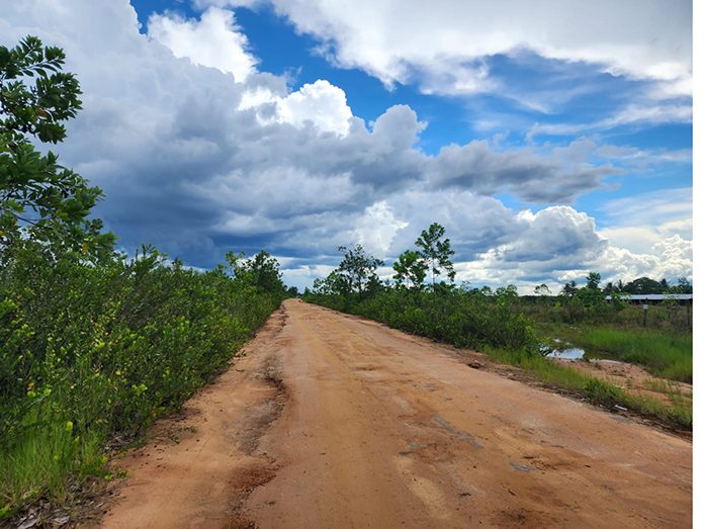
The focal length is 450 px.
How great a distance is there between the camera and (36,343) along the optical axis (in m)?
4.14

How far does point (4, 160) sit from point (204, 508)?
269 centimetres

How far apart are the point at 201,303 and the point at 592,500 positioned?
6205mm

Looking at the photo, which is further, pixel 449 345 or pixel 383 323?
pixel 383 323

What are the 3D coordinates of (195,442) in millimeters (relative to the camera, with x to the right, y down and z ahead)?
(-1515, 1721, 4317)

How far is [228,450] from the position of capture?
162 inches

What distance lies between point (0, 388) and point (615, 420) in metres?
6.26

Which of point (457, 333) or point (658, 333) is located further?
point (658, 333)

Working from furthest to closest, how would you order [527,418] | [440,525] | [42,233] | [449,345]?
1. [449,345]
2. [527,418]
3. [42,233]
4. [440,525]

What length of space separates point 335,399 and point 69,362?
3065mm

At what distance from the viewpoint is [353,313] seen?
3305cm

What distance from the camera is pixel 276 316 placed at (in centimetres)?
2718

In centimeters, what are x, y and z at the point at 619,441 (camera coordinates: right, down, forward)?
(265, 176, 455)

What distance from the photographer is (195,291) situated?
8388 millimetres

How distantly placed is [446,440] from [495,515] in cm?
140

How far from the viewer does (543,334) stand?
73.7 feet

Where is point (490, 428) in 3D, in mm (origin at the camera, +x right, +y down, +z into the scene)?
(1418, 1694, 4702)

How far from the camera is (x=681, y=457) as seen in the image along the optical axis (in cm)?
412

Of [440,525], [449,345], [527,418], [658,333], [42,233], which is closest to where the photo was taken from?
[440,525]

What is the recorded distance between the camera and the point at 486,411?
17.6 ft

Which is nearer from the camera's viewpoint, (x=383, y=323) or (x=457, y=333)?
(x=457, y=333)

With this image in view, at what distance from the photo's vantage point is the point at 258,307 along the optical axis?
20.0 meters

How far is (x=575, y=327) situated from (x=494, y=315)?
1583 cm
